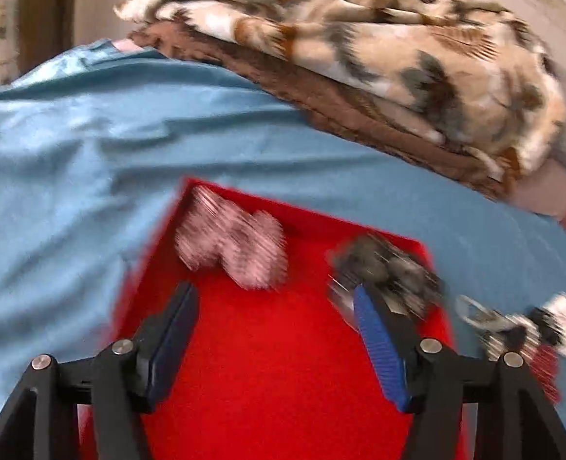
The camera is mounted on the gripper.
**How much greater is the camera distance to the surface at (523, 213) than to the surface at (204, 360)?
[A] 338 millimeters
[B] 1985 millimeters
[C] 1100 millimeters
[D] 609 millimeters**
[A] 338 millimeters

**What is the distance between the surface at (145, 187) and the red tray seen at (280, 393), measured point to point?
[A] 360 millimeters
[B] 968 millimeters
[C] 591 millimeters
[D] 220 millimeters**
[D] 220 millimeters

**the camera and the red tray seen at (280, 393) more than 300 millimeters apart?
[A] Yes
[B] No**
[B] No

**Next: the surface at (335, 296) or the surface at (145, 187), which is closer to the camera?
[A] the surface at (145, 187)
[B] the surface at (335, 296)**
[B] the surface at (335, 296)

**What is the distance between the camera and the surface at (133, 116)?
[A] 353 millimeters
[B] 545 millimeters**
[A] 353 millimeters

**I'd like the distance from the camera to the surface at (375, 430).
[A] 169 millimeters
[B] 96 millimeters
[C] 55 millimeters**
[A] 169 millimeters

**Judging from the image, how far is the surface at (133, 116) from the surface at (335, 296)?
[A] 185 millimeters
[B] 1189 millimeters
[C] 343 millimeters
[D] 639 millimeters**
[C] 343 millimeters

